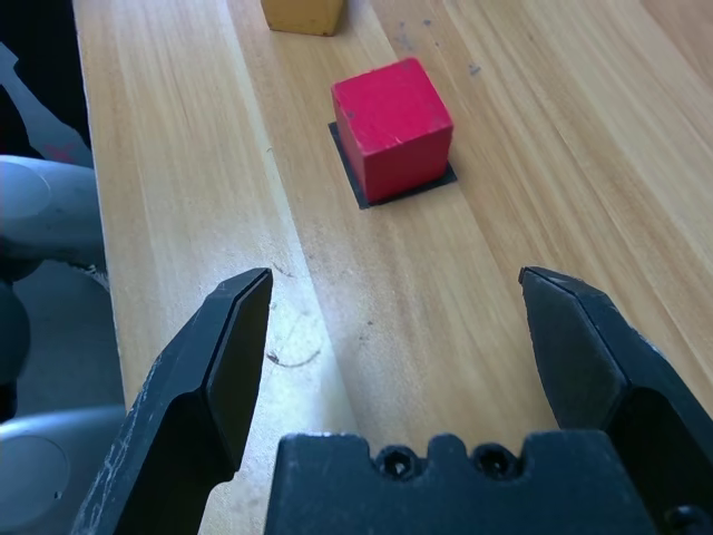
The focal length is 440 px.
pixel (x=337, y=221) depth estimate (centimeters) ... 20.5
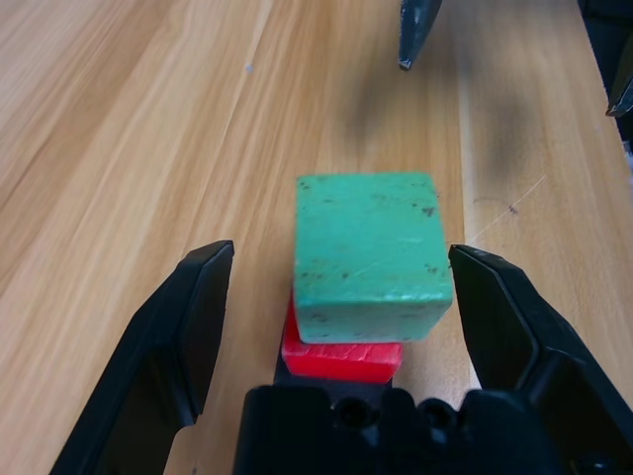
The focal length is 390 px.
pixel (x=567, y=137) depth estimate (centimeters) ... 22.2
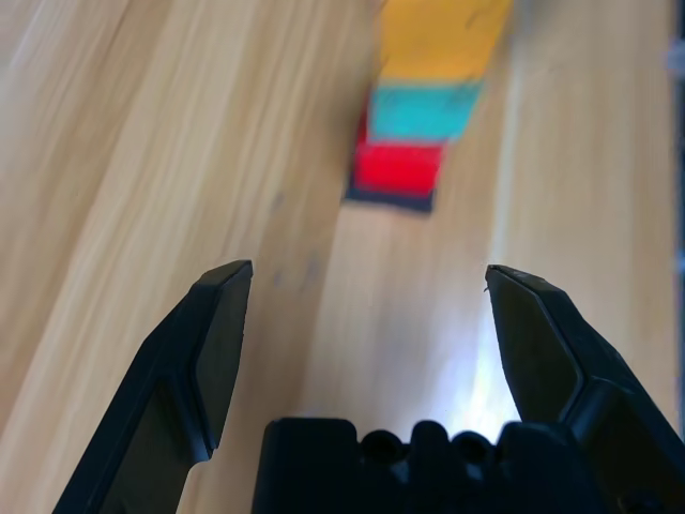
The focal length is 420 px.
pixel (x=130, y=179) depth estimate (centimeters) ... 23.5
